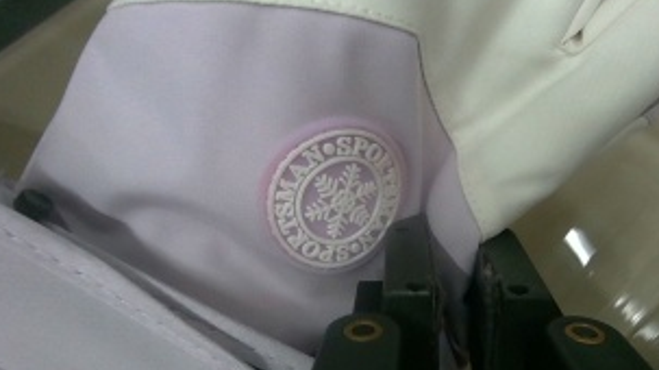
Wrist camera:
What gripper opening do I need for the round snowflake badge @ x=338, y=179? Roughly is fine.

It measures about 1 inch.

